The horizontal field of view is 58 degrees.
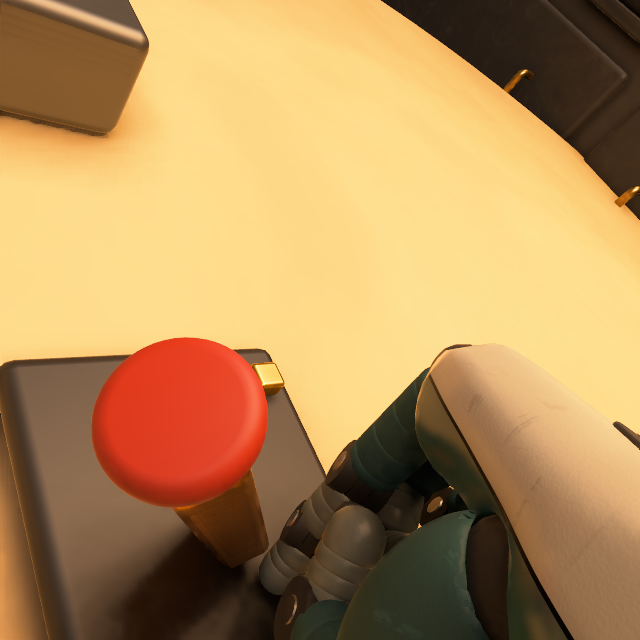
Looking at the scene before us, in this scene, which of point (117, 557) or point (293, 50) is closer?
point (117, 557)

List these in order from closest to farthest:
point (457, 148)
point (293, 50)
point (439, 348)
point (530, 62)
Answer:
point (439, 348), point (293, 50), point (457, 148), point (530, 62)

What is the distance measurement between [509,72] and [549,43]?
0.099 m

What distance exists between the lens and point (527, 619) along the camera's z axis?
76 millimetres

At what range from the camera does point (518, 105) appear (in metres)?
1.163

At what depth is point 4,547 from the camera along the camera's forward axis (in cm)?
16.1

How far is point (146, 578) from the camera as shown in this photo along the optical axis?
162mm

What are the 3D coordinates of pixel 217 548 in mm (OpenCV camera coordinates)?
(-25, 56, 141)

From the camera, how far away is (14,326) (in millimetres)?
206

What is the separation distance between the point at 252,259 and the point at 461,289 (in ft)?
0.643

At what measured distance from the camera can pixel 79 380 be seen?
19.0 centimetres

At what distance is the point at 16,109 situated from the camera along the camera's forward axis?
0.272 m

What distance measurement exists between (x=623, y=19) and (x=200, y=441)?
136.6 centimetres

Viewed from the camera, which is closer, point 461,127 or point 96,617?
point 96,617

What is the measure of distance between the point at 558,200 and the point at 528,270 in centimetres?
32.5

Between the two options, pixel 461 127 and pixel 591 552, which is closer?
pixel 591 552

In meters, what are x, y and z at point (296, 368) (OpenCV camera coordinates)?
(-0.011, 0.023, 0.278)

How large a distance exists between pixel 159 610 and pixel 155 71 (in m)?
0.341

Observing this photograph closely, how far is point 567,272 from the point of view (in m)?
0.630

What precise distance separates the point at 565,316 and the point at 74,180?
441mm

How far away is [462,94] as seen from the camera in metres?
0.914

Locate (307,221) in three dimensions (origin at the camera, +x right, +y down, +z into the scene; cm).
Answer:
(-0.8, -6.4, 37.4)

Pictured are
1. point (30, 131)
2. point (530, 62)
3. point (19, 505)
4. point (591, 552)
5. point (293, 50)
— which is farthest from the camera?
point (530, 62)
